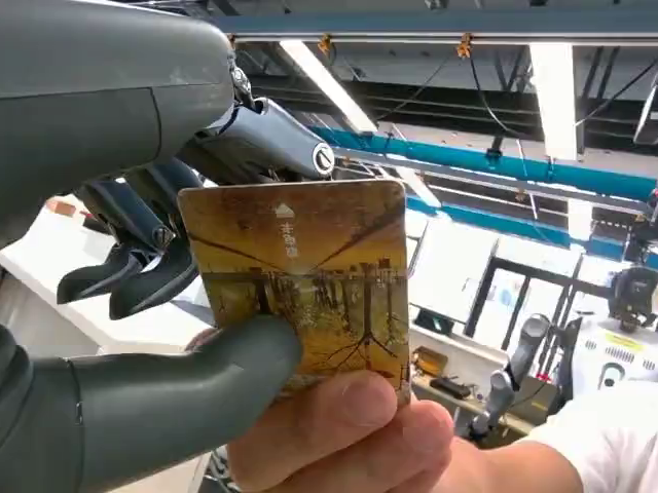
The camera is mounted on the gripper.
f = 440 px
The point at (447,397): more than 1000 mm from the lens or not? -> Yes
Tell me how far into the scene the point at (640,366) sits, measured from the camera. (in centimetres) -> 147.2 cm
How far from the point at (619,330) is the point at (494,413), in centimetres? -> 56.9 cm
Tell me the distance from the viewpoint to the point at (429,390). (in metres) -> 2.242 m
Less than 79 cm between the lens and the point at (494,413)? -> No
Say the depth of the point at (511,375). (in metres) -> 1.781 m
